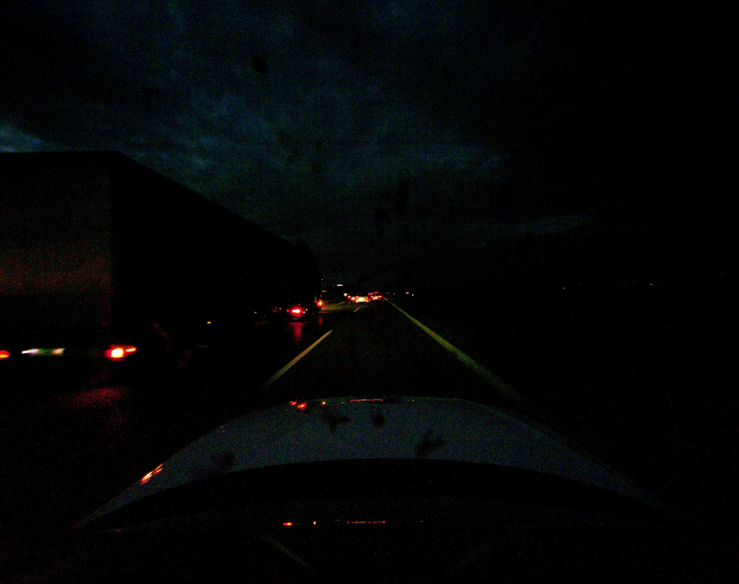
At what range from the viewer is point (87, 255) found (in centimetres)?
417

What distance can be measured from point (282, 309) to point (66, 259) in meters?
10.2

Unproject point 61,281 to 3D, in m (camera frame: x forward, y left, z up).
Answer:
(3.81, 4.32, 0.12)

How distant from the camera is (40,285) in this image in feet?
11.8

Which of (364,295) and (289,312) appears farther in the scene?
(364,295)

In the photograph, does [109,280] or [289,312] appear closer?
[109,280]

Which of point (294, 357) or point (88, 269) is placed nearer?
point (88, 269)

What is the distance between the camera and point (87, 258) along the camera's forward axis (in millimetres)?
4172

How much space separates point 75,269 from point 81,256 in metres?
0.23

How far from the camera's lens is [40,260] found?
3.59 metres

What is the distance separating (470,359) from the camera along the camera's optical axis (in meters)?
6.12

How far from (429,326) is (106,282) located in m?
10.2

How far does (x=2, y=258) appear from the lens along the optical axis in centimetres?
324

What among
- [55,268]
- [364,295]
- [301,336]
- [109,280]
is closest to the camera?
[55,268]

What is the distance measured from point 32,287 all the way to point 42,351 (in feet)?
2.65

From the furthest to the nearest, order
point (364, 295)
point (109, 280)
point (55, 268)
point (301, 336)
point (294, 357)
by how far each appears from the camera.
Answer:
point (364, 295) > point (301, 336) > point (294, 357) > point (109, 280) > point (55, 268)

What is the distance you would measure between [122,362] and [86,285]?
143 centimetres

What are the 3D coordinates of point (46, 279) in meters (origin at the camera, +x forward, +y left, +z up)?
(3.64, 4.32, 0.14)

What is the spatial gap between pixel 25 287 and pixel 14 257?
1.22ft

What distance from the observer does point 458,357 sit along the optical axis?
6.23 meters

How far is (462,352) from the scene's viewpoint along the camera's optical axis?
22.0 ft

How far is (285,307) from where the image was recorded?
1422 cm

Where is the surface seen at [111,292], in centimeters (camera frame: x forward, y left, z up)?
(454, 433, -3)
